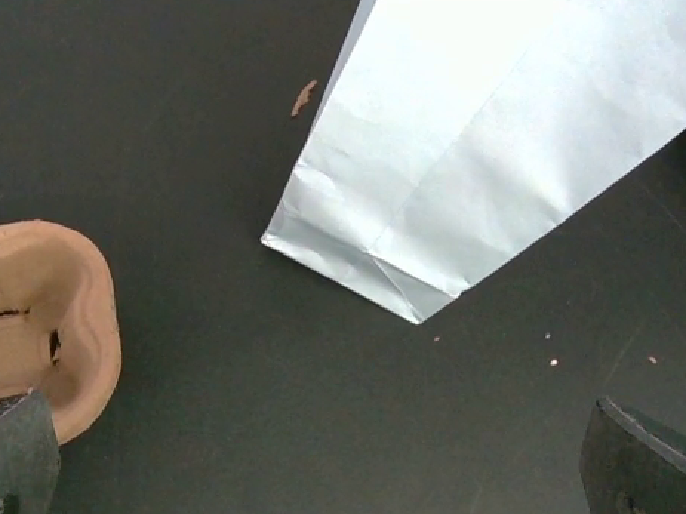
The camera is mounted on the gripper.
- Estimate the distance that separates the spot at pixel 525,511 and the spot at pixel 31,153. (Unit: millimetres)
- 358 mm
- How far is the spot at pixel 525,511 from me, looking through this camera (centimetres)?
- 33.1 cm
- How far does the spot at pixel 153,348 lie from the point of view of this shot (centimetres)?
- 31.5 cm
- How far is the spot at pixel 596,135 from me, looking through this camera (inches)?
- 8.2 in
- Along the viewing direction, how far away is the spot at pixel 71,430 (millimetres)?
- 238 mm
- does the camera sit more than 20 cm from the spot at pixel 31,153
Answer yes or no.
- yes
